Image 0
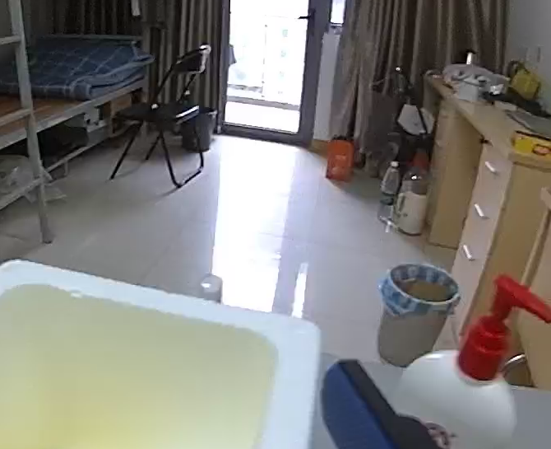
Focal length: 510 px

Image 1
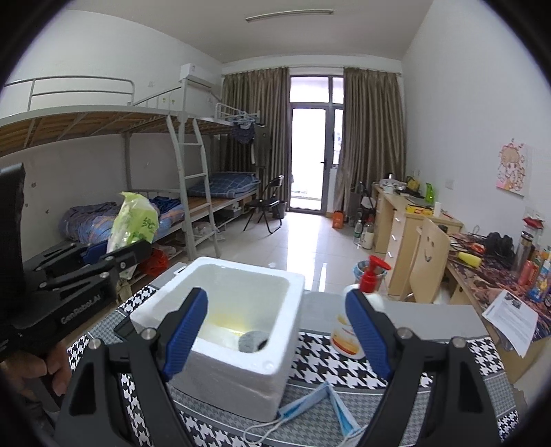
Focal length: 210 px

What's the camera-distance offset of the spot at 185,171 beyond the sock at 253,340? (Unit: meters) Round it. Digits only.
2.8
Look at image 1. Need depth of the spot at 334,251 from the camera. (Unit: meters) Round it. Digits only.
2.4
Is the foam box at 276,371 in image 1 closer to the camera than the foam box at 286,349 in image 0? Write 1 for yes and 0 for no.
1
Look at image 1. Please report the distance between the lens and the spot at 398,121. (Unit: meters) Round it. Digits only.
2.7
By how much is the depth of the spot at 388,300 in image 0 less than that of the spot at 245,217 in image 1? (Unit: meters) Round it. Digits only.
1.9
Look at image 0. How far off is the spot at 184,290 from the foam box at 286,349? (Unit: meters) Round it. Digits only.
1.7
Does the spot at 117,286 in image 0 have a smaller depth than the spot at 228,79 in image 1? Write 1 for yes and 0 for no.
1
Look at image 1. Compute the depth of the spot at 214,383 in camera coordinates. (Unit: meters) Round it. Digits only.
0.2
